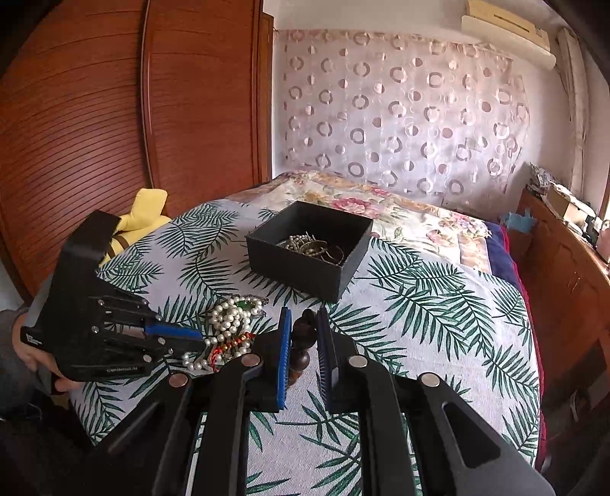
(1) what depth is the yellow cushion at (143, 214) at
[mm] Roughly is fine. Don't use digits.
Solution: Five hundred eighty-two millimetres
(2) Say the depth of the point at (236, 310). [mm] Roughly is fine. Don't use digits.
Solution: Two hundred thirty-eight millimetres
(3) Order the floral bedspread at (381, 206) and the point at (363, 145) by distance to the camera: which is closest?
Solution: The floral bedspread at (381, 206)
